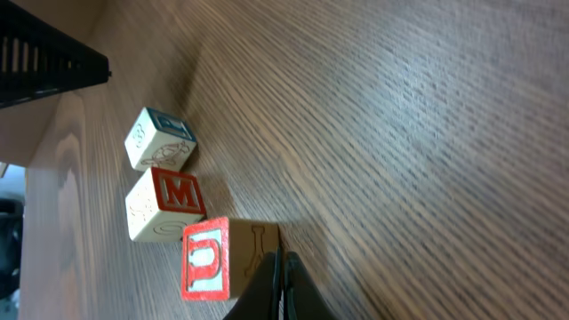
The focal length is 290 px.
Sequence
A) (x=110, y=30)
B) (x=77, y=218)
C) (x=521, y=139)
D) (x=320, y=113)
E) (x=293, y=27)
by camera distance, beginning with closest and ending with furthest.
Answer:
(x=521, y=139) → (x=320, y=113) → (x=293, y=27) → (x=77, y=218) → (x=110, y=30)

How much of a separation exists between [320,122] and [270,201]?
44mm

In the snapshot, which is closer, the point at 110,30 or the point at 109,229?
the point at 109,229

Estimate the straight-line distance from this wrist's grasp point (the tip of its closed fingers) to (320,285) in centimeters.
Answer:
2.8

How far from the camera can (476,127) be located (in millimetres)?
91

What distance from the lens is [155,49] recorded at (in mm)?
270

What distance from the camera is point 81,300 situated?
25.0cm

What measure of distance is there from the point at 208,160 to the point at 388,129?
109 mm

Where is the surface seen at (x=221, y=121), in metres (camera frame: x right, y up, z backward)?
(-0.037, 0.023, -0.177)

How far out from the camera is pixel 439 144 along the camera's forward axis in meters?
0.10

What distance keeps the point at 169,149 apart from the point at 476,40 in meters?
0.16

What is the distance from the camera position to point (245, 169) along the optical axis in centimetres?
15.4

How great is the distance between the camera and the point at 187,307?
0.16 metres

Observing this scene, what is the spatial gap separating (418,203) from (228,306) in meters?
0.10

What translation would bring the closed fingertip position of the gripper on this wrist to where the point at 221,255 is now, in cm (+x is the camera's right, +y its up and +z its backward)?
(-2.2, -0.1, -1.2)

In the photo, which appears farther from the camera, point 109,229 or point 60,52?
point 109,229

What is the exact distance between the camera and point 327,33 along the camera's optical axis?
5.49 inches

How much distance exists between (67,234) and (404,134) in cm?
35.8

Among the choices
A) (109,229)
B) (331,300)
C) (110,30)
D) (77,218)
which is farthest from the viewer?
(110,30)

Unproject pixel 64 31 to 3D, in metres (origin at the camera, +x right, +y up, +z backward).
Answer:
(-0.329, 0.194, -0.433)

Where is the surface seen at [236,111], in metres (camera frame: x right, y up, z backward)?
(-0.027, 0.028, -0.171)

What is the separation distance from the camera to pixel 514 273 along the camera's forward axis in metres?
0.08

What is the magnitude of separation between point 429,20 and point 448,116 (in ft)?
0.13

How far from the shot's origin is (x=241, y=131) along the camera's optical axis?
163 mm

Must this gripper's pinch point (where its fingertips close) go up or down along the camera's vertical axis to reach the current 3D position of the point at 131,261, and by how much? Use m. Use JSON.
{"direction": "down", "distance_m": 0.040}

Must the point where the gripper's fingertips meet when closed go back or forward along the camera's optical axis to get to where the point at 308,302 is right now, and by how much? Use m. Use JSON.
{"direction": "back", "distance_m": 0.034}

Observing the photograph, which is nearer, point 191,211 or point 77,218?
point 191,211
